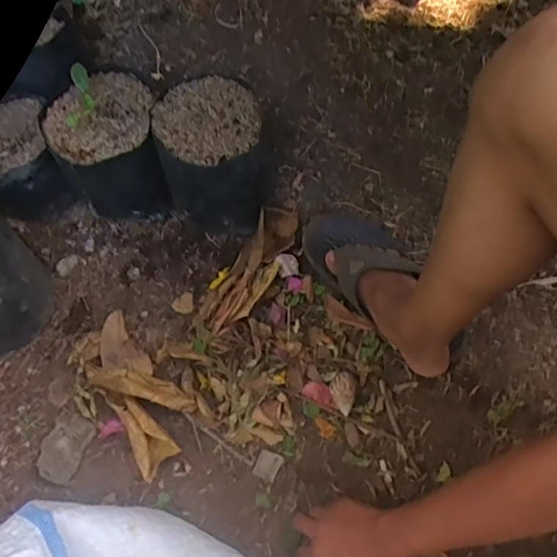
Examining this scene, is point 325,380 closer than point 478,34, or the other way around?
point 325,380

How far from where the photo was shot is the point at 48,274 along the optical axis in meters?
0.741

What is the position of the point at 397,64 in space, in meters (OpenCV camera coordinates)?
(0.201, -0.361, 0.875)

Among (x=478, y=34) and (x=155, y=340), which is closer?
(x=155, y=340)

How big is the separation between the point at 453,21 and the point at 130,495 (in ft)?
2.951

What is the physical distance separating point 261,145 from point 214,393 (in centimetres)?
32.4

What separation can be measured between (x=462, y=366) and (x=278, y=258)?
0.282 meters

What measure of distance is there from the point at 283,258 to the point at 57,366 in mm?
343

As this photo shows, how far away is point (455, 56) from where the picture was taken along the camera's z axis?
34.02 inches

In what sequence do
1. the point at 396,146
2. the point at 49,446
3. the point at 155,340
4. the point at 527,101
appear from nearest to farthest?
the point at 527,101
the point at 49,446
the point at 155,340
the point at 396,146

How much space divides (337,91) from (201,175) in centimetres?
35.8

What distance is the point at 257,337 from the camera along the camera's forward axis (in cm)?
69.2

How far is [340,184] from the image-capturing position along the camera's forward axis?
783mm

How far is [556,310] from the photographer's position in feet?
2.227

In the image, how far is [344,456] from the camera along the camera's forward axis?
628mm

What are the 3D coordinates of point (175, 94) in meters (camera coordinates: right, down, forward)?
(-0.131, -0.233, 0.660)

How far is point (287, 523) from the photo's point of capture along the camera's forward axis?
613 millimetres

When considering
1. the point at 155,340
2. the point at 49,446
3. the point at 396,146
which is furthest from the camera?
the point at 396,146

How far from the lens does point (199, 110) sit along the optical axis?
65.2 centimetres

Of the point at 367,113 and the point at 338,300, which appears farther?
the point at 367,113

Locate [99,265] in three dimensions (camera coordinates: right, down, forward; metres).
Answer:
(-0.264, -0.019, 0.765)

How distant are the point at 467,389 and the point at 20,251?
1.959 feet

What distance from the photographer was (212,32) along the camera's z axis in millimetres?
936
